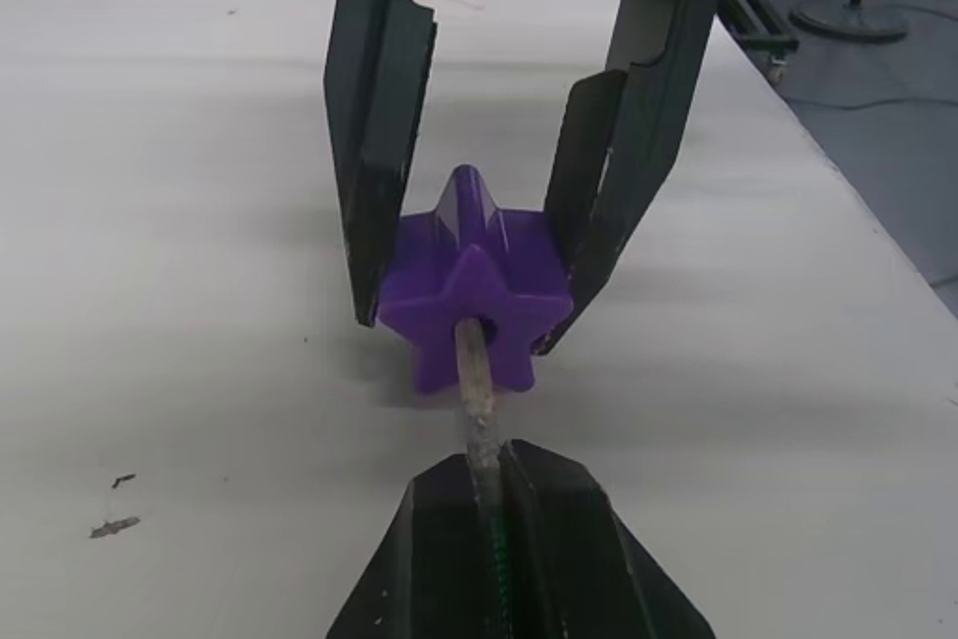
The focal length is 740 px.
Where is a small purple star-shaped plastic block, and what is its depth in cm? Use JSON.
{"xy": [471, 258], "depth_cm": 11.7}
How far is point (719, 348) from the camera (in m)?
0.152
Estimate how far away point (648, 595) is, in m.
0.067
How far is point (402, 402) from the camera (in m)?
0.138
